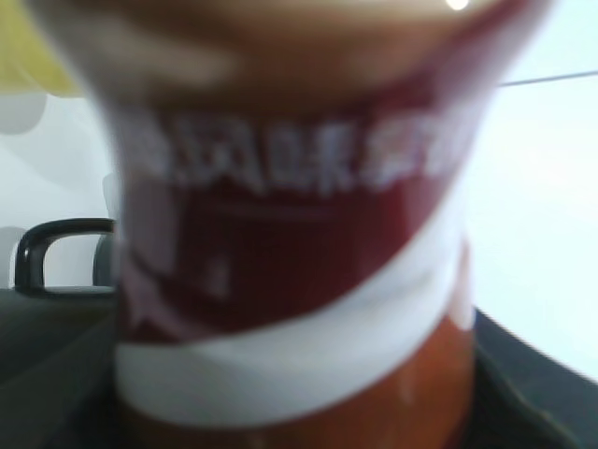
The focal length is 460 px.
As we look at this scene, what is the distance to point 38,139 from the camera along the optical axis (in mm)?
218

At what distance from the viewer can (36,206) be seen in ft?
0.68

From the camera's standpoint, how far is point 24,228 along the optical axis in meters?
0.20

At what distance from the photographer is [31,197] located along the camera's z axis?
0.20 metres

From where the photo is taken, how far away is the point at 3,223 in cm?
18.5
